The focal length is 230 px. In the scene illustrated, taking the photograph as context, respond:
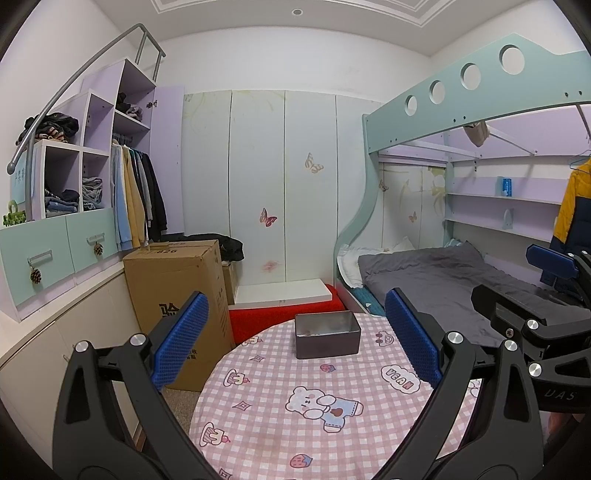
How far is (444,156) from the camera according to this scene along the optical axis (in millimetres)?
1733

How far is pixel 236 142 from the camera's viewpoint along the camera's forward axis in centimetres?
150.1

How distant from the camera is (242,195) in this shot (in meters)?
1.566

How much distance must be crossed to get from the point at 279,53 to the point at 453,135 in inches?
67.21

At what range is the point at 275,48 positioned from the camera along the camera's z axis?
4.704 feet

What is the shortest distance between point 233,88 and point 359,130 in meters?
1.023

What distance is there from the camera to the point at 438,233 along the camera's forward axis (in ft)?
6.096

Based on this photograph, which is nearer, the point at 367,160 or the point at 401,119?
the point at 401,119

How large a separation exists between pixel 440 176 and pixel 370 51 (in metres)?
1.340

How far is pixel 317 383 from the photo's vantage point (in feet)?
1.211

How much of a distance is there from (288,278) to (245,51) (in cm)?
186.0

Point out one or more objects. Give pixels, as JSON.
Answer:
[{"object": "round table", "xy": [332, 435]}]

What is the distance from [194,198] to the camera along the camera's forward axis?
1.506m

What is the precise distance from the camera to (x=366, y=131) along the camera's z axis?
159.6cm

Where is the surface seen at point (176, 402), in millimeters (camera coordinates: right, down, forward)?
(-660, 956, 839)

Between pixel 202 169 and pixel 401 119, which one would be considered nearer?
pixel 401 119

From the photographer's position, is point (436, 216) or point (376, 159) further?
point (436, 216)

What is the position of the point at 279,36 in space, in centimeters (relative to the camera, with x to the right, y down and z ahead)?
(-14.9, -161.0, 141.8)
